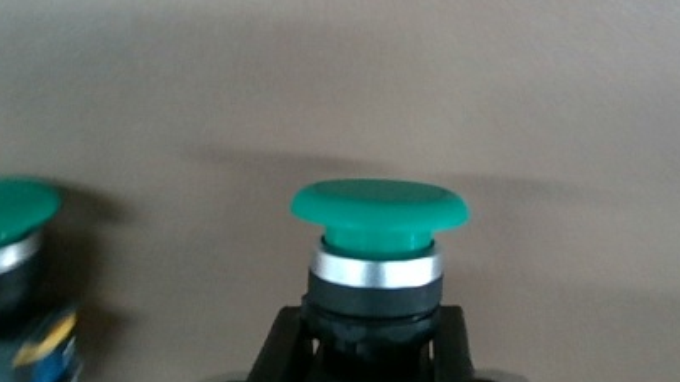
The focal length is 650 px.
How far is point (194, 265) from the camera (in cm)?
20.0
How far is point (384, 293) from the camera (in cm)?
13.3
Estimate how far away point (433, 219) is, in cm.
13.9
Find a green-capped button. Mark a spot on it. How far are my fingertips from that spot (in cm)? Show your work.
Where the fingertips would meet: at (371, 344), depth ≈ 16.4 cm
Green-capped button: at (376, 217), depth ≈ 13.4 cm
Ahead = object depth − fingertip depth = 13.4 − 16.4 = -3.0 cm
Right of the fingertips ≈ 0.3 cm
Down from the fingertips ≈ -3.8 cm
Distance = √(ahead² + right² + down²) = √((-3.0)² + 0.3² + (-3.8)²) = 4.9 cm
